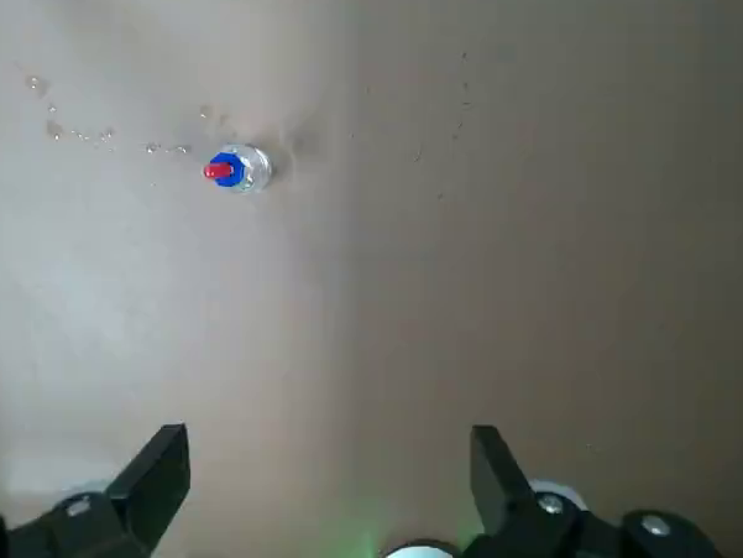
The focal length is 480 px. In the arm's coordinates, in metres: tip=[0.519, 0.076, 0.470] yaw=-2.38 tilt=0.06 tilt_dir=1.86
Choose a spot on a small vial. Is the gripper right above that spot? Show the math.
Small vial: at (239, 168)
Going straight down, the gripper lands at: (364, 245)
Gap right in the picture: about -0.126 m
Gap up in the picture: about 0.095 m
Picture right, in the arm's axes = (cos(yaw), sin(yaw)) = (cos(-2.38), sin(-2.38)) = (-0.724, -0.690)
Picture up, in the arm's axes = (-sin(yaw), cos(yaw)) = (0.690, -0.724)
Move = gap right * picture right + gap up * picture up = -0.126 * (-0.724, -0.690) + 0.095 * (0.690, -0.724) = (0.157, 0.018) m
Target = tip + move = (0.519, 0.076) + (0.157, 0.018) = (0.676, 0.094) m
Length of the move = sqrt(0.157^2 + 0.018^2) = 0.158 m
Lined up (within 0.02 m)? 0.158 >= 0.02, so no
